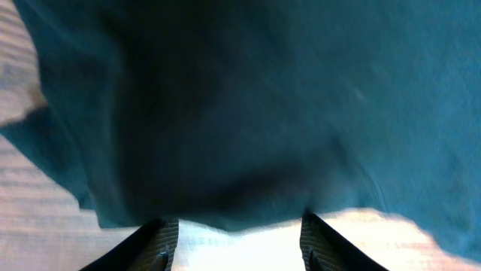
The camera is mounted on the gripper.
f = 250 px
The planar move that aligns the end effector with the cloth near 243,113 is 0.1 inches right and 1.6 inches up.
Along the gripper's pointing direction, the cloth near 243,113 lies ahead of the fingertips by 0.5 inches.
